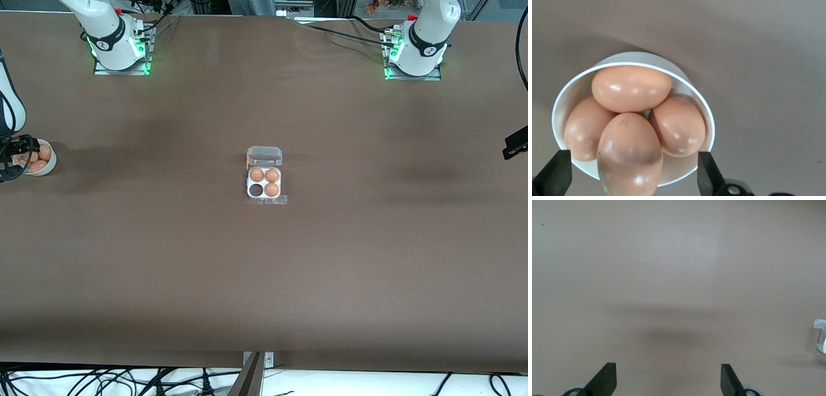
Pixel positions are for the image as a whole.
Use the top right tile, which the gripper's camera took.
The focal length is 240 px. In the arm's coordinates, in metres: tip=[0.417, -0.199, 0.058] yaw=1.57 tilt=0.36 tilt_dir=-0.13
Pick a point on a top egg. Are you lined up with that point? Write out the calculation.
Top egg: pixel (629, 154)
Going straight down, the gripper lands at: (636, 158)
Error right in the image ≈ -0.003 m
Error up in the image ≈ 0.012 m
Image right, in the arm's axes = (cos(yaw), sin(yaw)) = (cos(1.57), sin(1.57)) = (0.001, 1.000)
Image up, in the arm's axes = (-sin(yaw), cos(yaw)) = (-1.000, 0.001)
Move = error right × image right + error up × image up = -0.003 × (0.001, 1.000) + 0.012 × (-1.000, 0.001) = (-0.012, -0.003) m
New position = tip + move = (0.417, -0.199) + (-0.012, -0.003) = (0.405, -0.202) m
Distance to move = √((-0.012)² + (-0.003)²) = 0.012 m
Lined up (within 0.02 m)? 0.012 < 0.02, so yes
